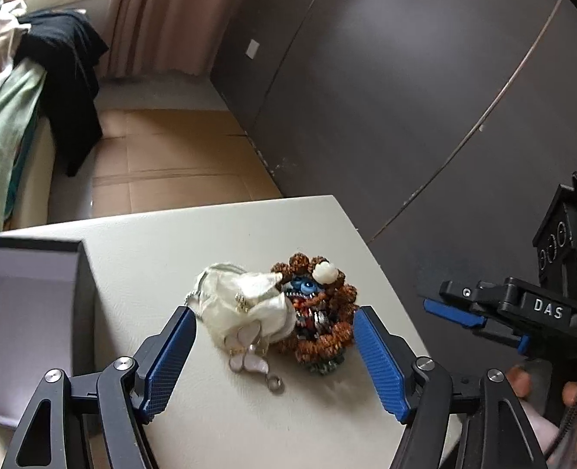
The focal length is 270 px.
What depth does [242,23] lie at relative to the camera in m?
1.07

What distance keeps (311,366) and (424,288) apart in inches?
4.32

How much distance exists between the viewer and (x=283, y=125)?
966 mm

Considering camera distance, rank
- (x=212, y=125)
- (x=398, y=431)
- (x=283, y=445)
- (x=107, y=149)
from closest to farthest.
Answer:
1. (x=283, y=445)
2. (x=398, y=431)
3. (x=107, y=149)
4. (x=212, y=125)

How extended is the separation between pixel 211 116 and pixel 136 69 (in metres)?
0.56

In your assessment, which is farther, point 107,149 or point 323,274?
point 107,149

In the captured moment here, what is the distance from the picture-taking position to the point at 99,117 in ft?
2.86

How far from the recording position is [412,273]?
0.64 meters

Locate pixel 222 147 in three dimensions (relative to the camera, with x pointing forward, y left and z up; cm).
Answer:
(106.4, 27.7, 36.9)

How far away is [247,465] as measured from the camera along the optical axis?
0.438ft

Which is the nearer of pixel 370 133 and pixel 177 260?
pixel 177 260

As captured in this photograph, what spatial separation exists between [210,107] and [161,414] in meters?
1.39

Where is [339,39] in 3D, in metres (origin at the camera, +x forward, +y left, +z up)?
(0.679, -0.174, 0.628)

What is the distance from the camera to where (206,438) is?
0.449 feet

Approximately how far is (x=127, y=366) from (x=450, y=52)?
750 mm

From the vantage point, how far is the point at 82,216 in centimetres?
61.5

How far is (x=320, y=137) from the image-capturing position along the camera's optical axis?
82.8 cm

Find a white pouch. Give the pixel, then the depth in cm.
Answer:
(247,306), 18.8 cm
